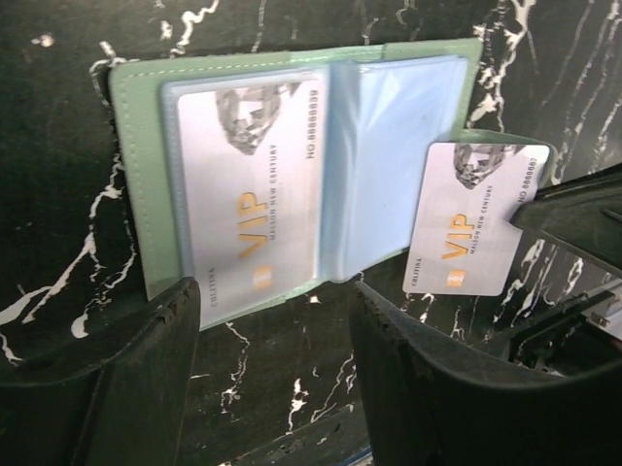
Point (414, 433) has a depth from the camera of 0.077 metres.
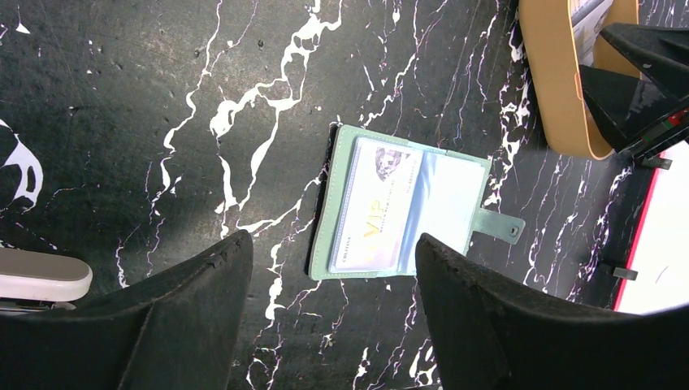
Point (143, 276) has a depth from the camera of 0.184 metres.
